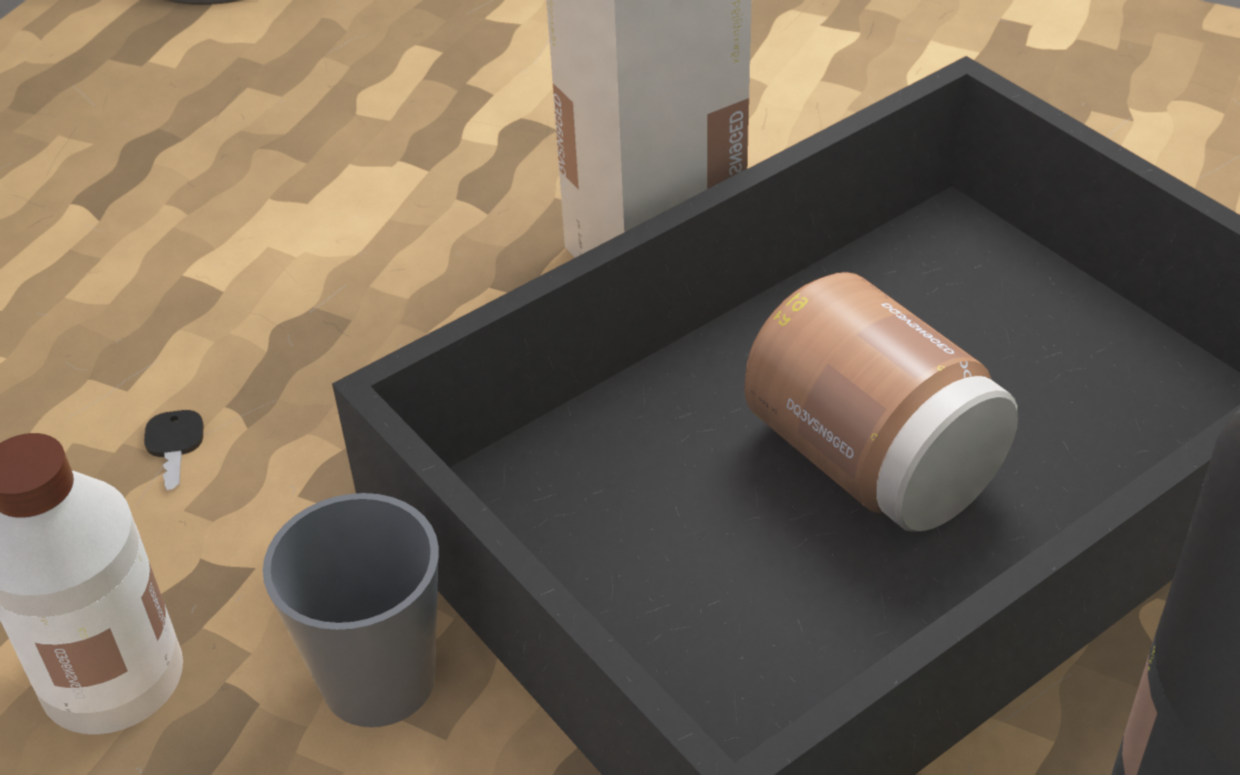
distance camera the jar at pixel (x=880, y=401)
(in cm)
68.5 cm
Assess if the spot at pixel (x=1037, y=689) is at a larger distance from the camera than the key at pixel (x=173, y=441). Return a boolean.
false
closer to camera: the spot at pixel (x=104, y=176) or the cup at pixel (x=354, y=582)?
the cup at pixel (x=354, y=582)
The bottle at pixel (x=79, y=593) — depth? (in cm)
61.3 cm
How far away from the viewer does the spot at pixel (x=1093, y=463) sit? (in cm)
75.2 cm
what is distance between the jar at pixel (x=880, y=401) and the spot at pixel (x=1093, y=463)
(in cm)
12.9 cm
